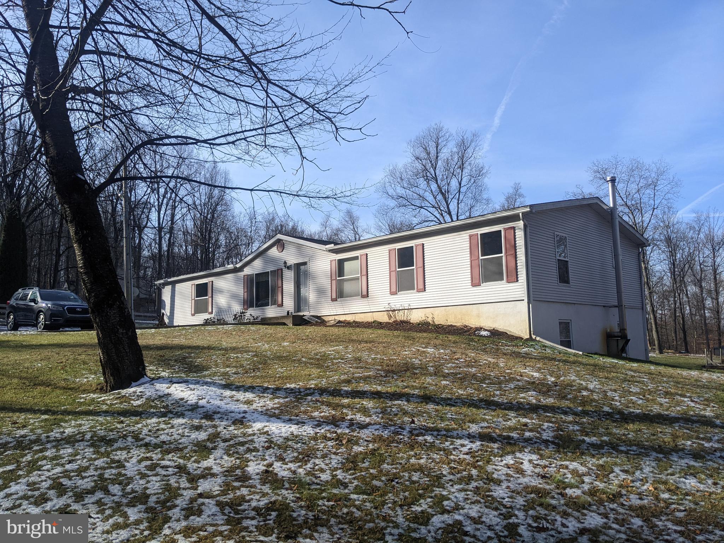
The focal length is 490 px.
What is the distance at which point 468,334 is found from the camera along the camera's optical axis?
13.8 metres

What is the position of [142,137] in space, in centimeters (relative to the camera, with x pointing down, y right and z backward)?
(-176, -288, -637)

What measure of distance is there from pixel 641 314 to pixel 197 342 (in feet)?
51.1

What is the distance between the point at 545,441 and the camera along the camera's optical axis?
5.14 metres

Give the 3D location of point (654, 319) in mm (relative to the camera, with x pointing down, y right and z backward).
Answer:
(3260, 19785, -32844)

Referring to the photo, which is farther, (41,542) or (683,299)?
(683,299)

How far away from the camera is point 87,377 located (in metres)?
7.81

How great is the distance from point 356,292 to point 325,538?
14844 millimetres

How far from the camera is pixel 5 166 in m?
6.71

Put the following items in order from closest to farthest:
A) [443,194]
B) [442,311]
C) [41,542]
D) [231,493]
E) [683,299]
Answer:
[41,542] → [231,493] → [442,311] → [443,194] → [683,299]

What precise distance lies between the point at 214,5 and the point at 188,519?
4.59 metres

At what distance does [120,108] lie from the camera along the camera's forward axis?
5539mm

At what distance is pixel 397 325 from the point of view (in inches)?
611

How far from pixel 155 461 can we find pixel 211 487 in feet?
2.87

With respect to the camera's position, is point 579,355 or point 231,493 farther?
point 579,355

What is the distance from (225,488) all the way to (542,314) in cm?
1150

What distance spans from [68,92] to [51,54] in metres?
1.23

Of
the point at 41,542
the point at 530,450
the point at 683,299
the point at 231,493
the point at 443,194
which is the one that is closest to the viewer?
the point at 41,542

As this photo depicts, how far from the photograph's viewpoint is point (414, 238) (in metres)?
16.2

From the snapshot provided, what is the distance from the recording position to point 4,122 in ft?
19.1

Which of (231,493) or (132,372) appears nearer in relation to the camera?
(231,493)

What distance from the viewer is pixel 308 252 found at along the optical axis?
1961cm

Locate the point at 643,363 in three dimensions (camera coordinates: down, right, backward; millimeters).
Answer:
(2480, 7583, -13094)
